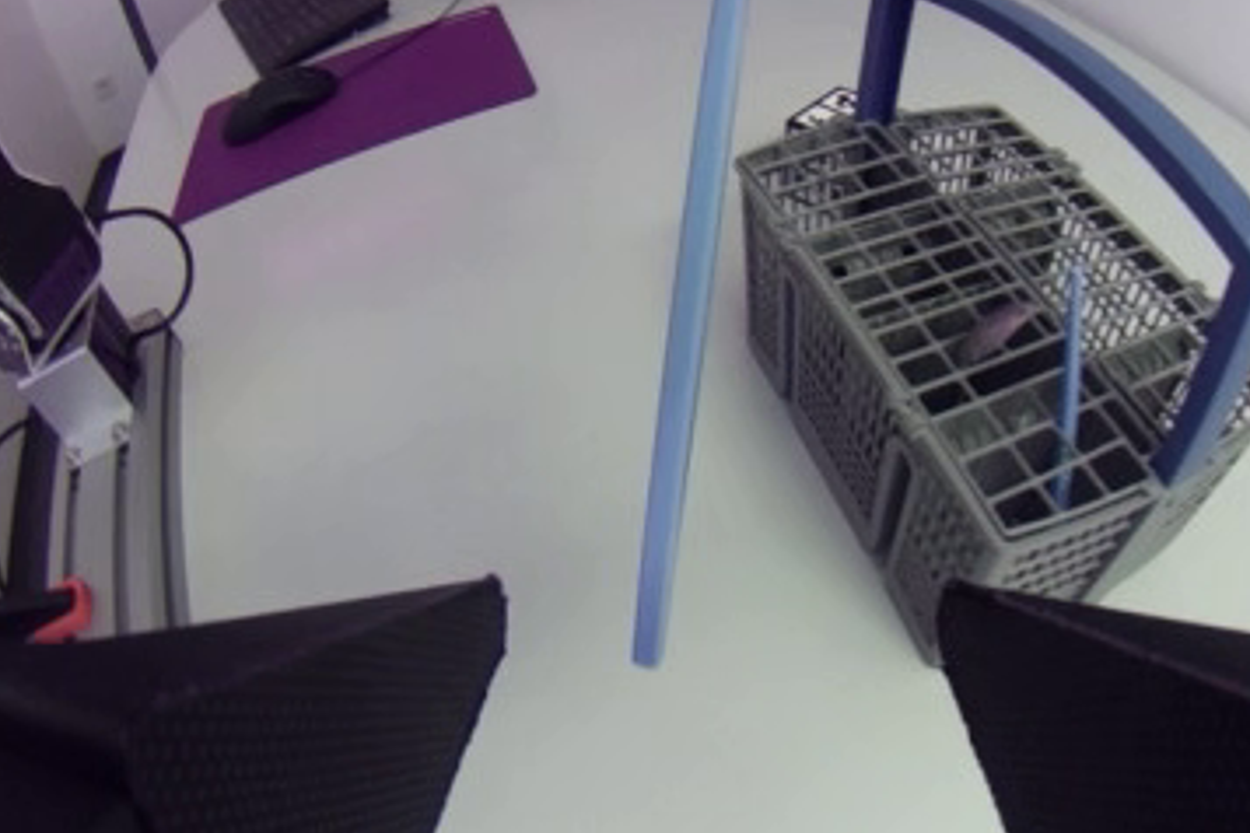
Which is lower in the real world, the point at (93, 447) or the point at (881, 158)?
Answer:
point at (93, 447)
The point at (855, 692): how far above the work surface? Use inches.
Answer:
0.0
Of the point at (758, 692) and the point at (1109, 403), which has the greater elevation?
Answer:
point at (1109, 403)
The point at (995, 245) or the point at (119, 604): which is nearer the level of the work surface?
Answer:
point at (119, 604)
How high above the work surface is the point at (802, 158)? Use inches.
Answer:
4.8
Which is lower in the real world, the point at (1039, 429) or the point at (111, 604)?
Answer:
point at (111, 604)
